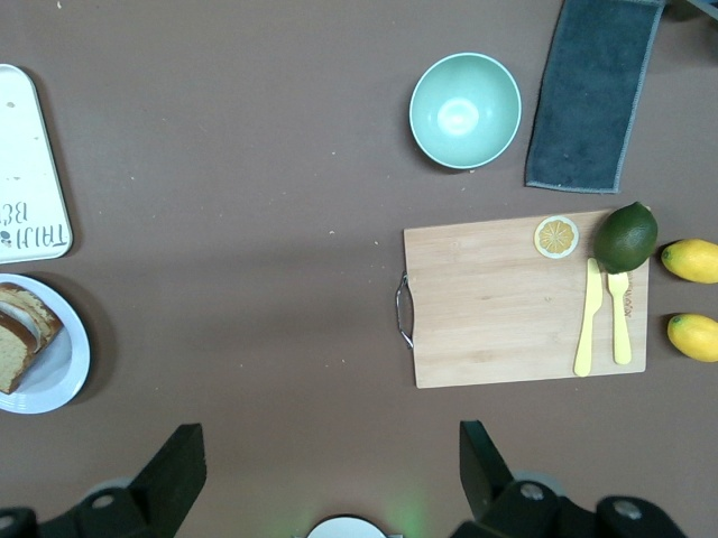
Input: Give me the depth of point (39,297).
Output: Around 62 cm.
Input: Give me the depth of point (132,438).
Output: Around 70 cm.
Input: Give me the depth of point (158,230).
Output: Around 63 cm.
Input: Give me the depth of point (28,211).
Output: Around 63 cm.
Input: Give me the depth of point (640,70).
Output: Around 55 cm.
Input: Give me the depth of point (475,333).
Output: Around 62 cm.
